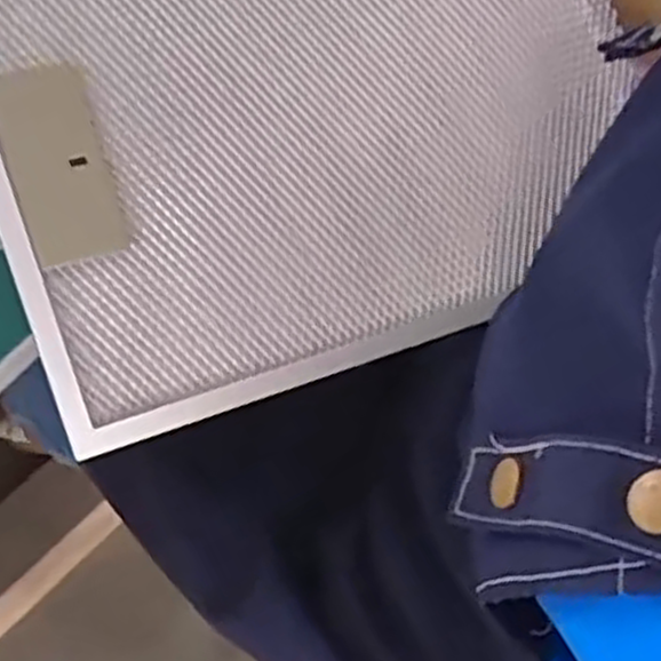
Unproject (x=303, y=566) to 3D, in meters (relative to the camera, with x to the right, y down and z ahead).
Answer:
(-0.016, 0.136, 0.506)

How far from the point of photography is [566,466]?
24.6 cm

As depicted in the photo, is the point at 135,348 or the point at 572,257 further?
the point at 135,348

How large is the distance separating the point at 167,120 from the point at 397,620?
0.29 m

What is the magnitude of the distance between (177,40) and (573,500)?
1.040 ft

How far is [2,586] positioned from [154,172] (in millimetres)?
790

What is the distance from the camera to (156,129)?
1.435ft

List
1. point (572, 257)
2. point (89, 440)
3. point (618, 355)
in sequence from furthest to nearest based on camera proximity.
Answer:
1. point (89, 440)
2. point (572, 257)
3. point (618, 355)

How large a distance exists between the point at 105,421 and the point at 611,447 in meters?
0.24

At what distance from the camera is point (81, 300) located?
41.0 centimetres

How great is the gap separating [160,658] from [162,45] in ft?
2.84

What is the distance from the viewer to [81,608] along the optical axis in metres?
1.12

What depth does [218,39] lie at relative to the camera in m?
0.46

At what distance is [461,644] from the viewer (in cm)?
46.7

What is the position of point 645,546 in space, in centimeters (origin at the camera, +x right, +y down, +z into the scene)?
(7.5, 5.2, 21.3)

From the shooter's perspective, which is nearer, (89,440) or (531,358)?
(531,358)

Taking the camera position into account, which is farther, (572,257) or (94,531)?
(94,531)

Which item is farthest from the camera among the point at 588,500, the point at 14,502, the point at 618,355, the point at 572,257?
the point at 14,502

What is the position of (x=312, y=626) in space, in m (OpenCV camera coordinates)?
(-0.010, 0.171, 0.507)

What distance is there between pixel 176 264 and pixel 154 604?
80.9 centimetres

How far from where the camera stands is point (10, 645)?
3.591 ft

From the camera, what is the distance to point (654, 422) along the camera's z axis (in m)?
0.23

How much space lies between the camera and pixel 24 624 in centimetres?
110.4
